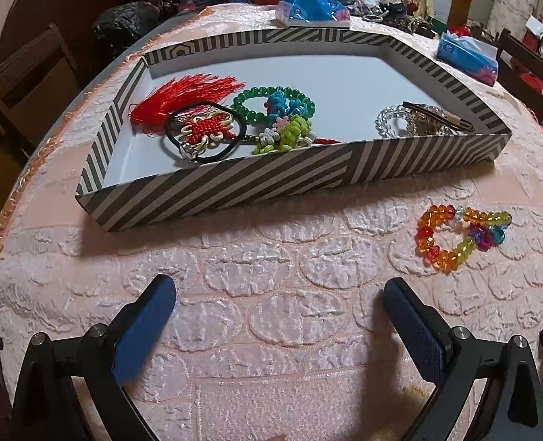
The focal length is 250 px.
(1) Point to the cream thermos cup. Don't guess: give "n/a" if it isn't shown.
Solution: n/a
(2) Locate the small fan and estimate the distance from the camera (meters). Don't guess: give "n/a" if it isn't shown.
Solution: n/a
